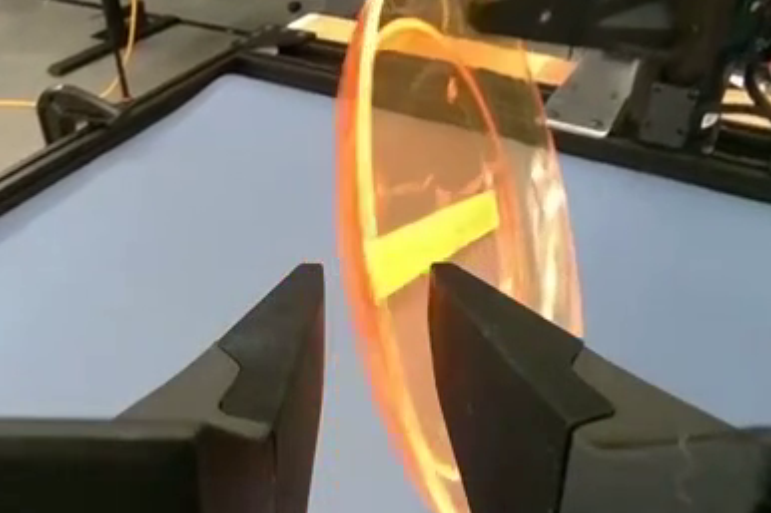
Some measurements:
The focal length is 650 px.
(1) What lateral offset do the fingertips have to make up to be aligned with the orange plate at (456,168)? Roughly is fine.
Solution: Right: 3 centimetres
